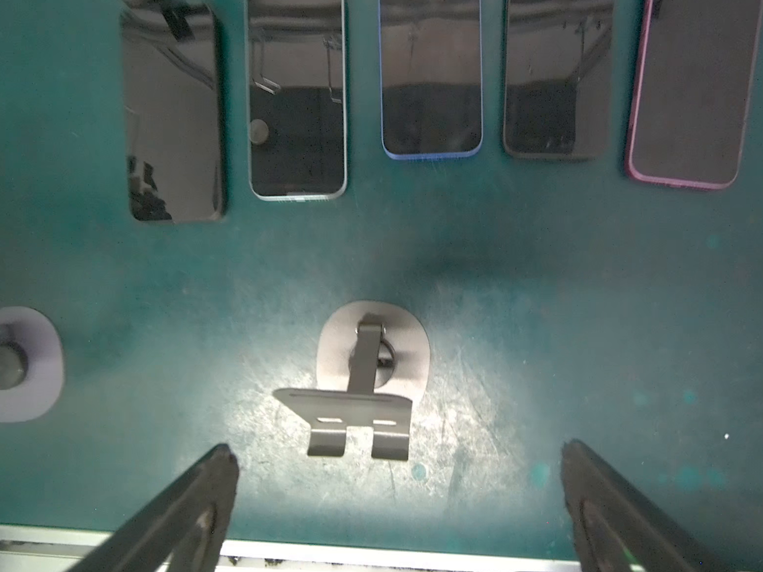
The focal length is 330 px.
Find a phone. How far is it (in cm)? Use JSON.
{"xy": [430, 20], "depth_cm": 23.7}
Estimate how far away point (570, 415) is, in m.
0.238
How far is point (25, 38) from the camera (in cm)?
26.0
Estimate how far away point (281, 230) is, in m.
0.249
